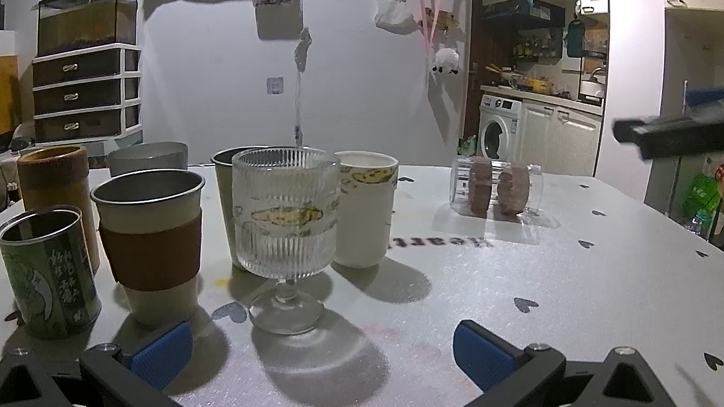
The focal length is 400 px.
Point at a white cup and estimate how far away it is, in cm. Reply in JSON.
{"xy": [363, 209], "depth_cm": 33.3}
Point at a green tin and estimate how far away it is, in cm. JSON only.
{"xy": [48, 270], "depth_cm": 22.3}
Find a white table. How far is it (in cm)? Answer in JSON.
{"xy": [561, 299], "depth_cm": 31.4}
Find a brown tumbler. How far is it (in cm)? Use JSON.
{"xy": [53, 174], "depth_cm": 27.4}
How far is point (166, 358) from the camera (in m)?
0.11
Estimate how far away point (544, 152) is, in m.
2.24
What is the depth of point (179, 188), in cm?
28.4
